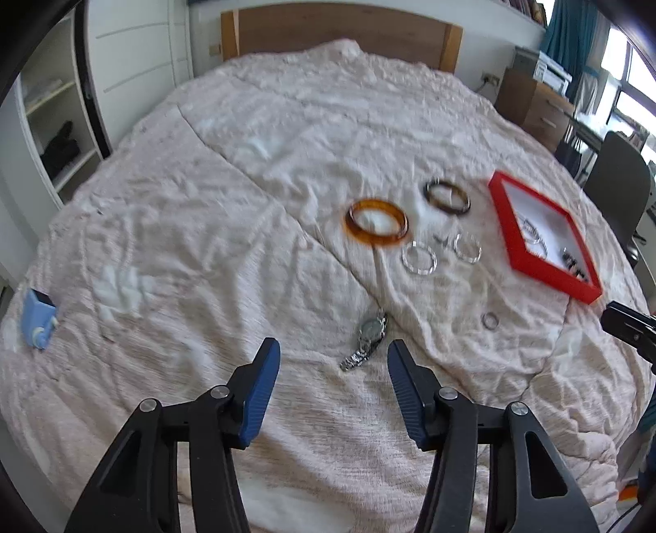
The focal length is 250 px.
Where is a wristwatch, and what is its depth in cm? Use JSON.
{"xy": [367, 341], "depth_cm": 21.7}
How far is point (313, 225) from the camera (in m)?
0.28
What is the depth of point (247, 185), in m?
0.32
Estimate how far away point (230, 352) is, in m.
0.20
